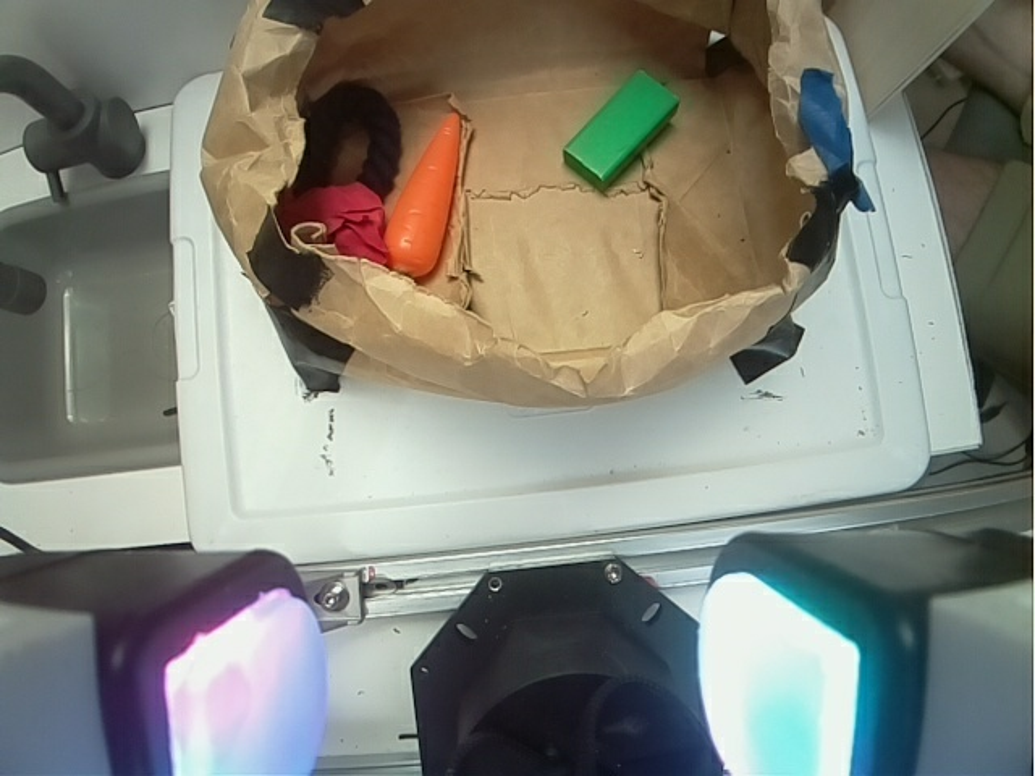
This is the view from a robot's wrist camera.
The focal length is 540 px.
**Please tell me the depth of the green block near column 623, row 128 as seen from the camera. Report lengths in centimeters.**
27.7 cm

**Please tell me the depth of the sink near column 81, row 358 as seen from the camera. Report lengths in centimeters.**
34.0 cm

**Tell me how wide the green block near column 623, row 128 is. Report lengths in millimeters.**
31 mm

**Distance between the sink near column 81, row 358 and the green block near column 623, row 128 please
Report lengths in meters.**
0.368 m

